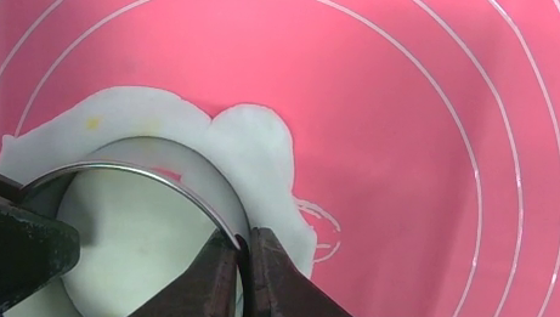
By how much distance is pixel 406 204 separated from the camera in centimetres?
15.4

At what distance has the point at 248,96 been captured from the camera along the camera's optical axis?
14.9 cm

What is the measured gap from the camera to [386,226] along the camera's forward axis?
0.16 metres

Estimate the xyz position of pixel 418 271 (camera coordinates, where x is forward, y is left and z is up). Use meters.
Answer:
(0.159, -0.041, -0.034)

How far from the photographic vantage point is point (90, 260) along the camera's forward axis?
162 millimetres

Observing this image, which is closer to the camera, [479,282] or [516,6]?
[516,6]

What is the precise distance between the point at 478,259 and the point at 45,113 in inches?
5.32

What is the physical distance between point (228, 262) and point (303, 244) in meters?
0.04

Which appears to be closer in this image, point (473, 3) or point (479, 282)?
point (473, 3)

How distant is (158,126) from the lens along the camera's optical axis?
0.496 ft

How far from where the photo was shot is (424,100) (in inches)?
5.75

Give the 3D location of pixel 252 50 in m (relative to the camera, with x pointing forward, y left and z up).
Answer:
(0.146, 0.008, 0.030)

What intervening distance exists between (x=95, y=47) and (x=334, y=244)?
0.09 metres

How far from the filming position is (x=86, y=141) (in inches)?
6.03

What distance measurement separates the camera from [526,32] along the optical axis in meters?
0.14

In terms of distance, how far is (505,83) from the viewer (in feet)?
0.47

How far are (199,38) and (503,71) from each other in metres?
0.08

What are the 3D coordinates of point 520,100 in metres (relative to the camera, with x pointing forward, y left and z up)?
(0.145, -0.064, 0.015)

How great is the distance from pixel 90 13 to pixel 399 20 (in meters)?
0.08

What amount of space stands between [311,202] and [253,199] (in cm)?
1.7
